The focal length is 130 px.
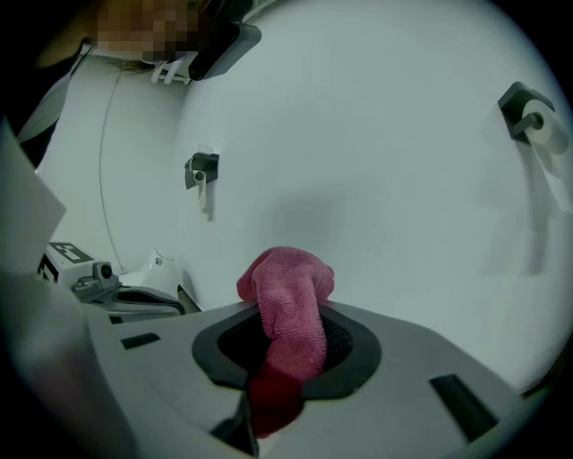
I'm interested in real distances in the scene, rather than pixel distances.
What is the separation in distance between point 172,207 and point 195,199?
0.660 meters

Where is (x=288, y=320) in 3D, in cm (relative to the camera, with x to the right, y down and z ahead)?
(0.0, 5.1, 7.0)

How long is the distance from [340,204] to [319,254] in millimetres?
125

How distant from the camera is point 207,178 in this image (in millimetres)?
550

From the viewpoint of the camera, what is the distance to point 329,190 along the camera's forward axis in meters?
0.287

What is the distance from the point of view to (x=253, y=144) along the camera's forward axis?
1.306 ft

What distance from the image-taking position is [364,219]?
0.253 m

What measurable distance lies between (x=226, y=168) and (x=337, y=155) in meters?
0.433

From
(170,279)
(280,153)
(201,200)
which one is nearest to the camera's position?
(280,153)

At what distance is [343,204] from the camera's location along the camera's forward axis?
27.4 centimetres

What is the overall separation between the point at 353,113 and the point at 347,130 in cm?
4.7

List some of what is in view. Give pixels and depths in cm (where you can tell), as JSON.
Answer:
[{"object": "toilet roll holder", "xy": [527, 117]}, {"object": "pink cloth", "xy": [287, 305], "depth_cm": 7.5}]

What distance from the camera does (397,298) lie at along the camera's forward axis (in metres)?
0.223

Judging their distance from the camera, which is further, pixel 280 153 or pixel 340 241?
pixel 280 153

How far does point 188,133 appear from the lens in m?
0.746

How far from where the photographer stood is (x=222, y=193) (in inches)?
20.34

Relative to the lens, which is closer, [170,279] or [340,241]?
[340,241]

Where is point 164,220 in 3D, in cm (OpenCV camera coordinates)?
(-153.1, -14.5, 131.8)
